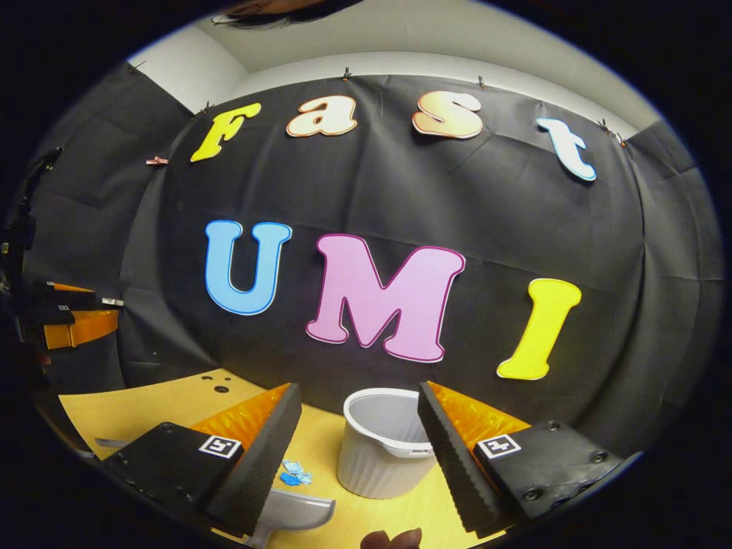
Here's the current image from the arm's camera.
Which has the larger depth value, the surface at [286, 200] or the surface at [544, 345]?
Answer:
surface at [286, 200]
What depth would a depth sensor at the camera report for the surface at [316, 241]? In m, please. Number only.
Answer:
0.615
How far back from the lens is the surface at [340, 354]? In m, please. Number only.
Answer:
0.617
